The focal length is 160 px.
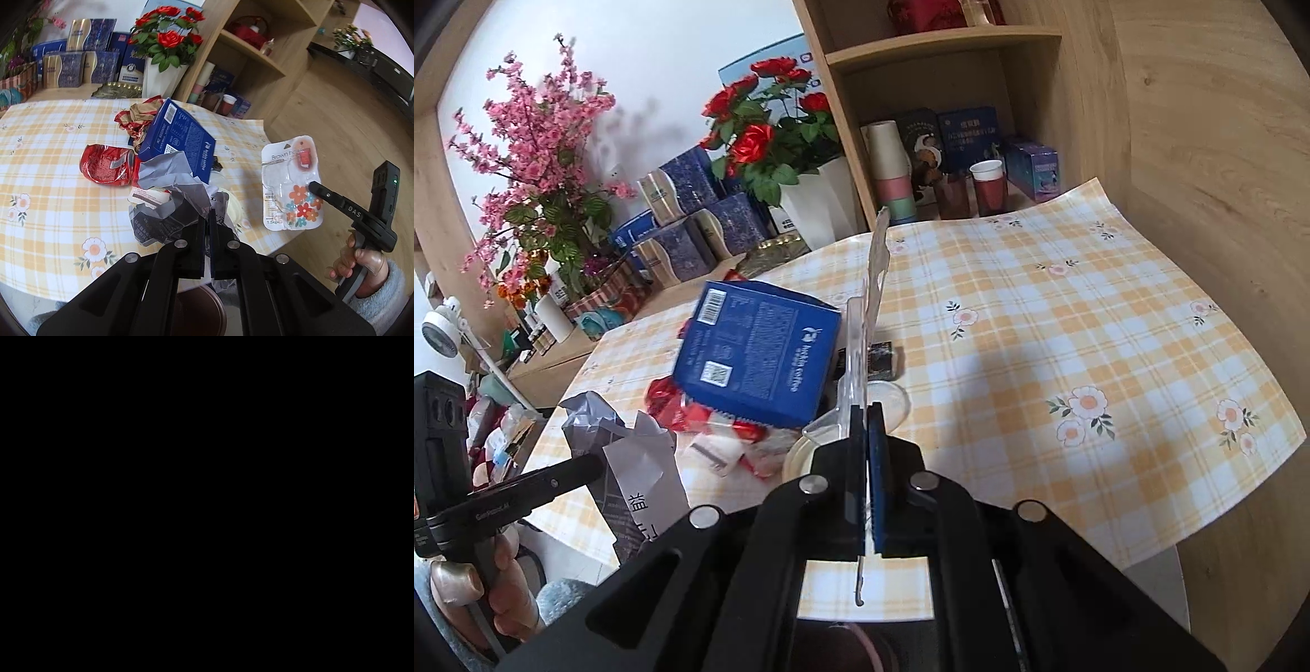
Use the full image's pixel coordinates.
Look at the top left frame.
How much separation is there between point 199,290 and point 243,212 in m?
0.248

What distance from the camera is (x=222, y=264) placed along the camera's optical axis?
0.063 meters

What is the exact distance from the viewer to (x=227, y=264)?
6.3 centimetres

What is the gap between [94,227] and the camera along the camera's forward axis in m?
0.192

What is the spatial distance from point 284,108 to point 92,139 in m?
0.895

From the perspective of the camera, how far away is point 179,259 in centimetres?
6.6

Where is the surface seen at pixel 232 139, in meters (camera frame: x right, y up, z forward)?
(0.098, 0.118, 0.577)

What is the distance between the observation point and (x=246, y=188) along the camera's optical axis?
1.377 feet

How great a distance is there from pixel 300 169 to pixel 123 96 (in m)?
0.658

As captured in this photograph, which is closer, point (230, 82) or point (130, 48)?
point (130, 48)

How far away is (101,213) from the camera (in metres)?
0.212

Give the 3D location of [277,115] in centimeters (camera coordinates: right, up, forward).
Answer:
(41.1, 32.0, 81.1)

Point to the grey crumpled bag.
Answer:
(168,204)

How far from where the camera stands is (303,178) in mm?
232

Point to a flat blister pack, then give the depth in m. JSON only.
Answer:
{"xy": [290, 186], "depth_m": 0.247}

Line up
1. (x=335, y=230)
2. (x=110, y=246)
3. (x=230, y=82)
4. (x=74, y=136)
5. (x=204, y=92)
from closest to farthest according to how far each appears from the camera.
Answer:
(x=110, y=246)
(x=74, y=136)
(x=335, y=230)
(x=204, y=92)
(x=230, y=82)

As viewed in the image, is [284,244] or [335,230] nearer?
[284,244]

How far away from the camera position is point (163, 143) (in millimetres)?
246

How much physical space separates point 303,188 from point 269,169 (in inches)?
2.88
